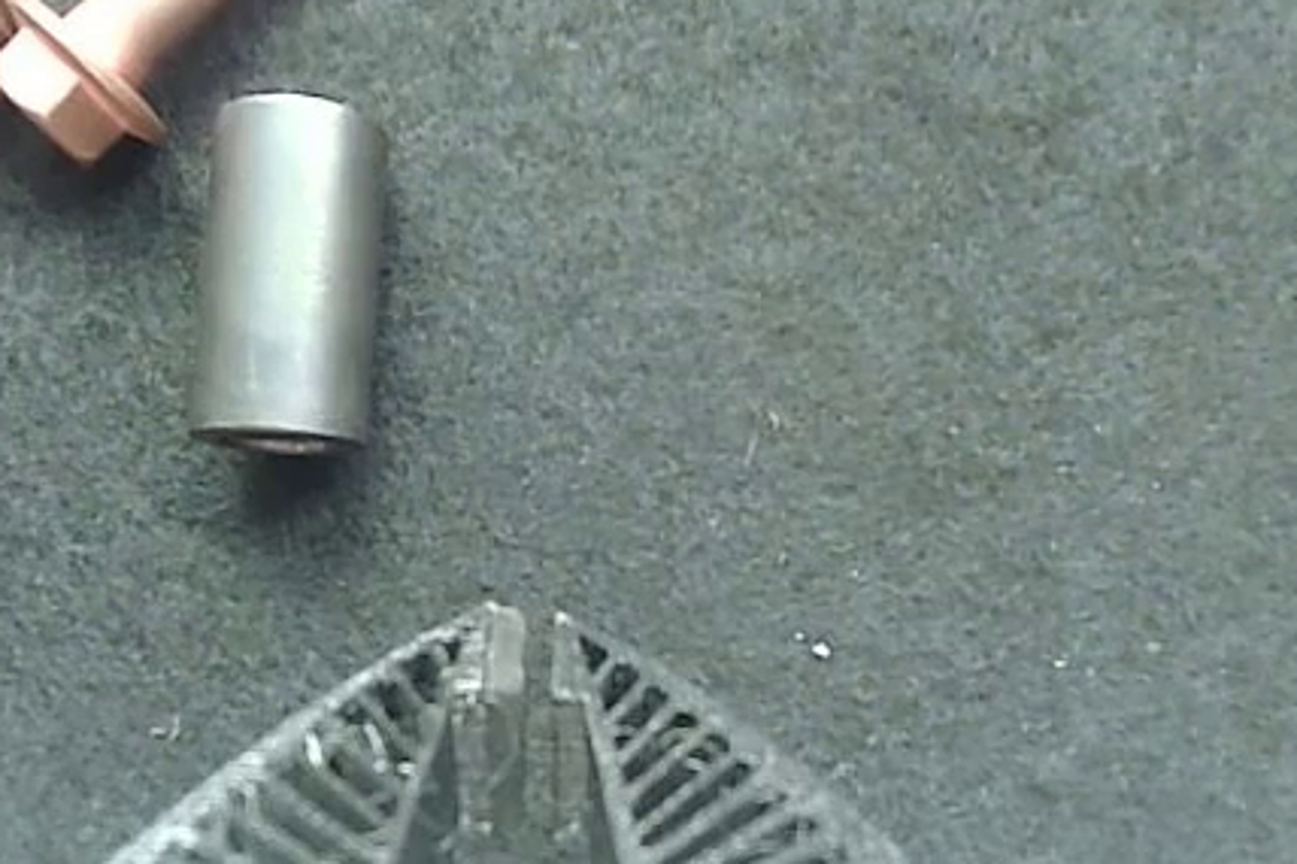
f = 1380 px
(1) Can you estimate how long the metal cylinder is?
Solution: 3.7 cm
(2) With the gripper opened to 3 cm, will the metal cylinder fit between the fingers? Yes or no?
Solution: yes
(3) Estimate the camera's range to the metal cylinder.
Solution: 14.3 cm
